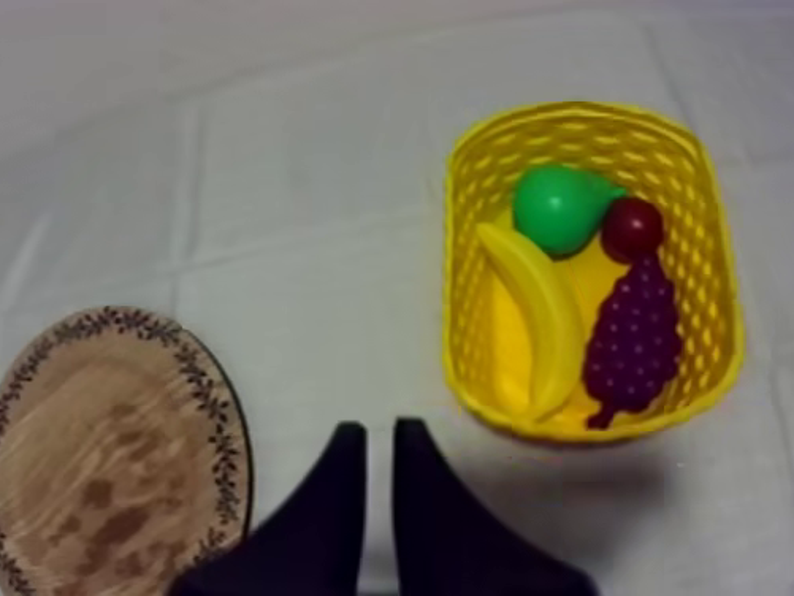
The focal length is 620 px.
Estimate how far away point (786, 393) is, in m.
0.394
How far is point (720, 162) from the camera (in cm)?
47.1
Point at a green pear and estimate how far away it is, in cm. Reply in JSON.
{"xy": [560, 206], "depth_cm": 42.1}
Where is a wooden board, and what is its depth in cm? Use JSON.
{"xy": [106, 454], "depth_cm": 46.9}
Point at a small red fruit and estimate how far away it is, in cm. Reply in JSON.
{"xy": [631, 230], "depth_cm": 42.4}
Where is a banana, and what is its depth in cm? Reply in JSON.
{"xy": [534, 317], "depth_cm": 43.5}
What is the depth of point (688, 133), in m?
0.371
